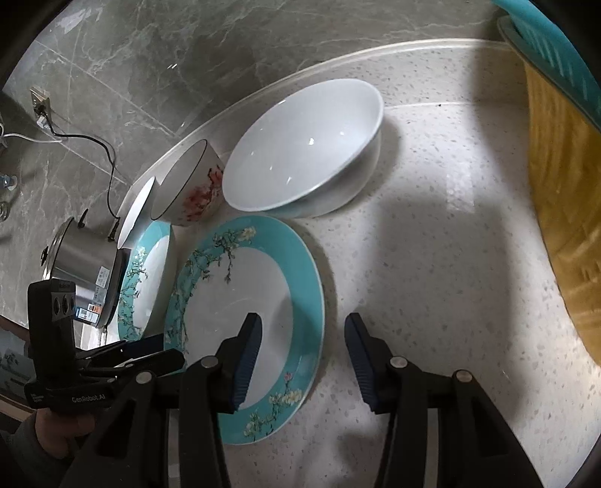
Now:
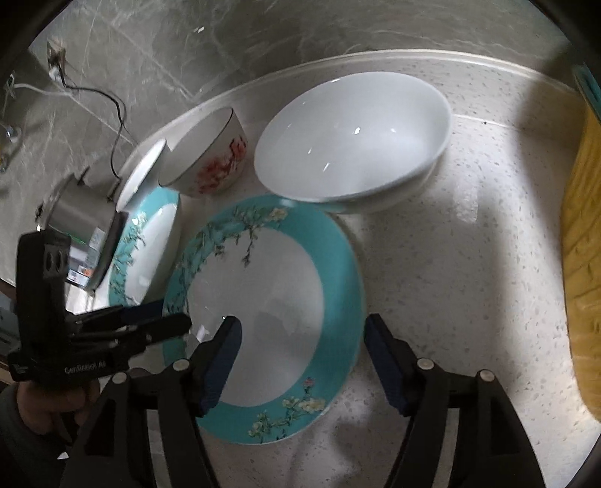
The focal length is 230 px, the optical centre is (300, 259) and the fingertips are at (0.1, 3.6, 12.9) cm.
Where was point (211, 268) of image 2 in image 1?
[201, 291]
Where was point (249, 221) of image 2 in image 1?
[227, 243]
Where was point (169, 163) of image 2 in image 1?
[158, 197]
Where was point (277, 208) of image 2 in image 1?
[246, 228]
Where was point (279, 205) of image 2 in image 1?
[248, 224]
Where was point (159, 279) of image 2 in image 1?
[161, 307]
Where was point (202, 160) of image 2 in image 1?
[184, 191]
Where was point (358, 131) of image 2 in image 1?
[312, 141]
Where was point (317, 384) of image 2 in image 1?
[294, 377]
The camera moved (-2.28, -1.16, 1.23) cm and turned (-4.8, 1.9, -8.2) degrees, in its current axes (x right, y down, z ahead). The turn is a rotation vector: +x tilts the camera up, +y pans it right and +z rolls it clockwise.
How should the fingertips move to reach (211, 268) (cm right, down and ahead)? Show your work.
Same point in image 1: (201, 291)
Lens distortion: too large to triangulate
Depth by eye: about 19.0 cm
Right of the camera: about -7.7 cm
Down from the camera: about 0.8 cm
From the fingertips = (right, down, depth) - fingertips = (-7.7, 0.8, 19.0) - (0.1, 3.6, 12.9) = (-7.8, -2.8, 6.1) cm
Would closing now pinch that exact spot? no
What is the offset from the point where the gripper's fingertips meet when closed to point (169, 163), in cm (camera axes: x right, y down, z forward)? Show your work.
Same point in image 1: (158, 197)
Lens distortion: too large to triangulate
Depth by eye: about 22.6 cm
Right of the camera: about -15.7 cm
Down from the camera: about -11.6 cm
From the fingertips = (right, down, depth) - fingertips = (-15.7, -11.6, 22.6) - (0.1, 3.6, 12.9) = (-15.8, -15.2, 9.7) cm
Would closing now pinch that exact spot? no
